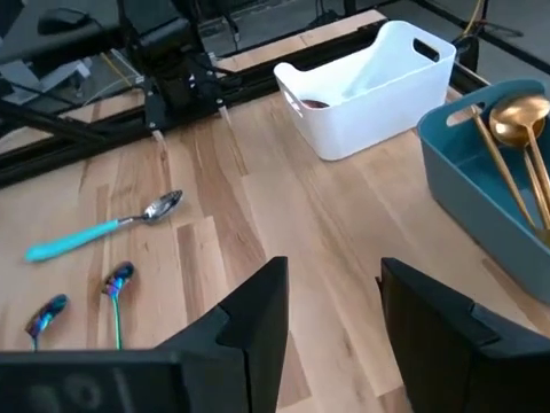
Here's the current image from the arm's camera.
In the gripper's forward direction, the gap from the tips to the deep teal plastic bin at (x=526, y=207) measures 24 cm.
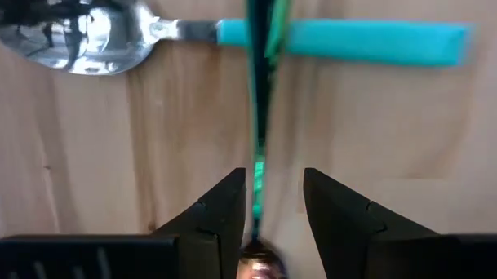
In the gripper's forward direction, the gap from the tips to the silver teal-handled spoon at (x=73, y=38) measures 2 cm.
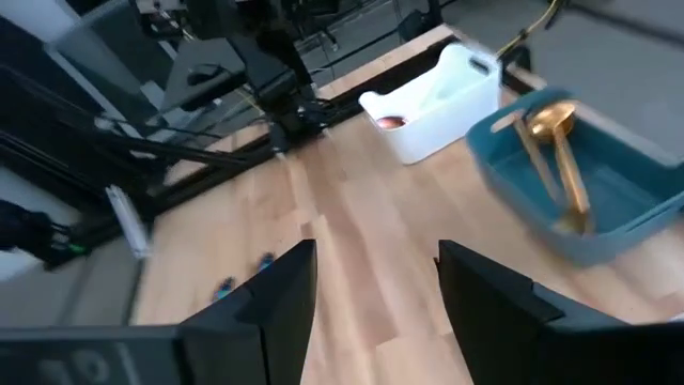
In the gripper's forward direction, the gap from the tips to the teal bin at (x=632, y=203) measures 25 cm.
